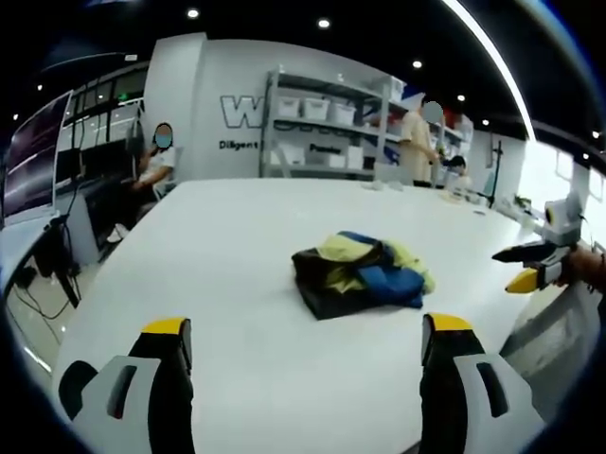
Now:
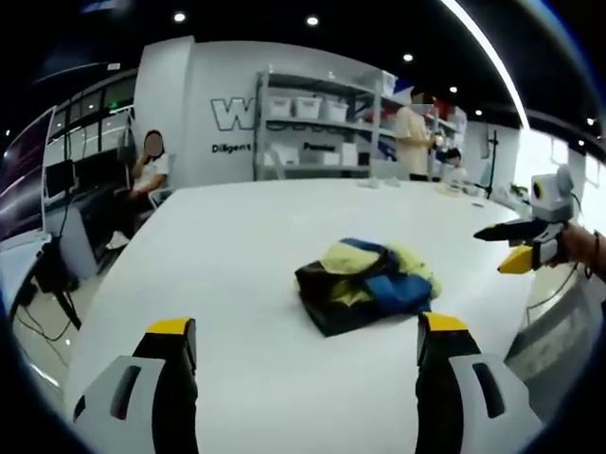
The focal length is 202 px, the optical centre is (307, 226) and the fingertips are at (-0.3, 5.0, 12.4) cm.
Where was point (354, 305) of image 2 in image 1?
[347, 293]
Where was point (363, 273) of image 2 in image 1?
[357, 262]
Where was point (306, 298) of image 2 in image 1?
[301, 282]
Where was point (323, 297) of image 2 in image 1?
[318, 283]
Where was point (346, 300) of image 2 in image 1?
[339, 287]
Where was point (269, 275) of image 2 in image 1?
[266, 264]
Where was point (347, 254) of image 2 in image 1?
[344, 245]
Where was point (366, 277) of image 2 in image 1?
[360, 267]
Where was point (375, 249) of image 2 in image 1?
[370, 242]
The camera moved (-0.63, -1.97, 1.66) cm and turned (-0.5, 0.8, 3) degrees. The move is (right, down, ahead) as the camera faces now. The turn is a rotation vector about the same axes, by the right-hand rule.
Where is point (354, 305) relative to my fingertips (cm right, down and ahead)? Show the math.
Same point in image 1: (347, 293)
Lens distortion: too large to triangulate
Estimated depth ~ 26.2 cm
Right of the camera ~ 6.6 cm
Down from the camera ~ 11.1 cm
Offset = (right, down, depth) - fingertips = (6.6, 11.1, 26.2) - (-0.3, 5.0, 12.4) = (6.9, 6.1, 13.8) cm
Between the fingers? no
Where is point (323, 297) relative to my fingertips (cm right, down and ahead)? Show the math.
Same point in image 1: (318, 283)
Lens distortion: too large to triangulate
Estimated depth ~ 26.4 cm
Right of the camera ~ 2.3 cm
Down from the camera ~ 9.7 cm
Offset = (right, down, depth) - fingertips = (2.3, 9.7, 26.4) - (-0.3, 5.0, 12.4) = (2.6, 4.7, 14.0) cm
Between the fingers? no
